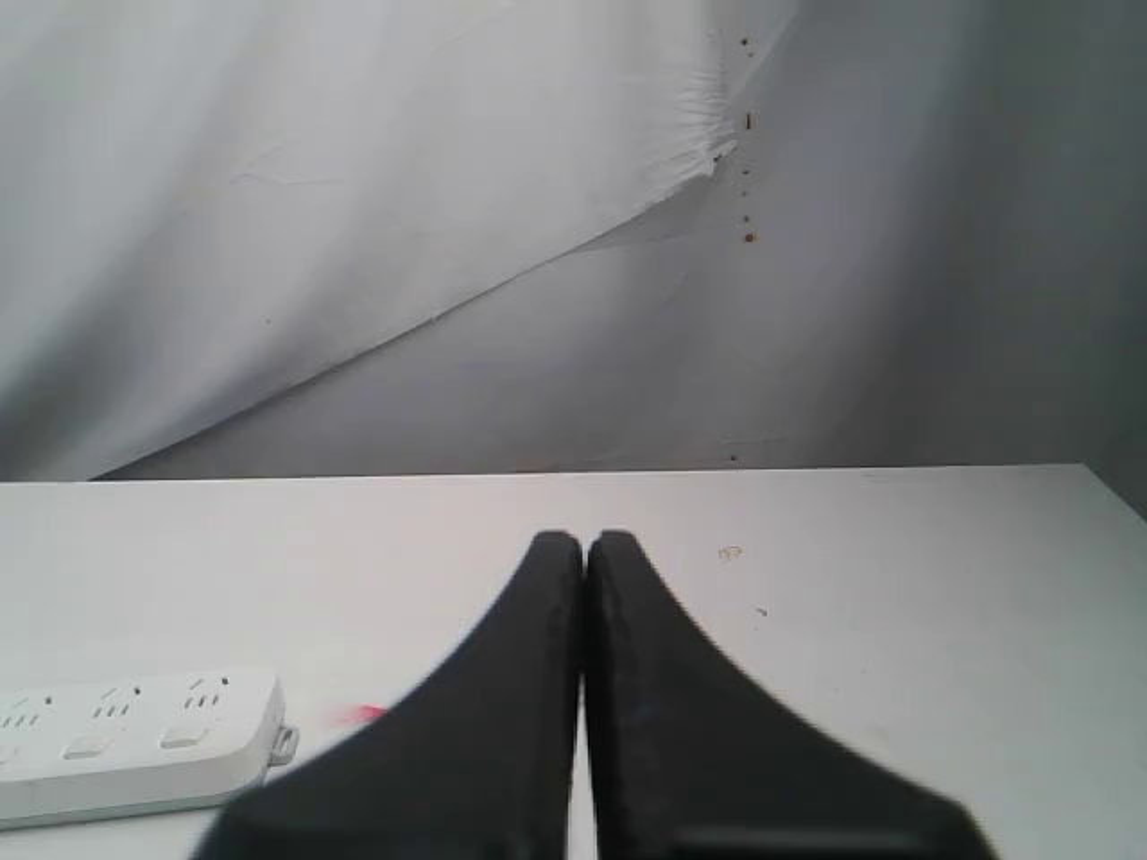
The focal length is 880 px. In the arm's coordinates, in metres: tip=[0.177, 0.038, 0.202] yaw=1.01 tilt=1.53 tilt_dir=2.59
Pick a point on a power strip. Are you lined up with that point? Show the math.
Power strip: pixel (165, 742)
Going straight down, the gripper lands: below the picture
Offset right in the picture ≈ -0.192 m
Offset up in the picture ≈ 0.210 m
Picture right, in the arm's axes = (cos(yaw), sin(yaw)) = (cos(1.01), sin(1.01)) = (0.532, 0.847)
Picture up, in the arm's axes = (-sin(yaw), cos(yaw)) = (-0.847, 0.532)
Move = offset right × picture right + offset up × picture up = -0.192 × (0.532, 0.847) + 0.210 × (-0.847, 0.532) = (-0.280, -0.051) m
Goal = tip + move = (0.177, 0.038) + (-0.280, -0.051) = (-0.103, -0.013) m
Length of the move = √((-0.280)² + (-0.051)²) = 0.285 m
Lined up (within 0.02 m)? 0.285 ≥ 0.02, so no
